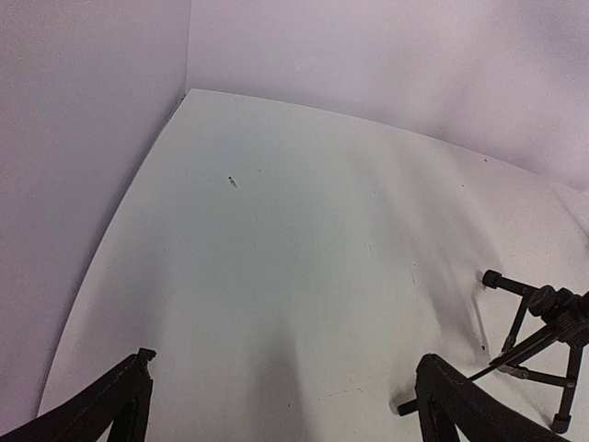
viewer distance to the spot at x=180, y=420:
14.0 cm
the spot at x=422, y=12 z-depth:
34.1 cm
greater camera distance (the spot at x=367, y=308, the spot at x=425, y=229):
The spot at x=425, y=229
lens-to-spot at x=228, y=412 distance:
15.0 cm
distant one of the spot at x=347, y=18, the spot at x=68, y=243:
The spot at x=347, y=18
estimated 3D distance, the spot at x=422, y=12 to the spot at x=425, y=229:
30.2 cm
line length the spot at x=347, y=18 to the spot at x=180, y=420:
45.5 cm
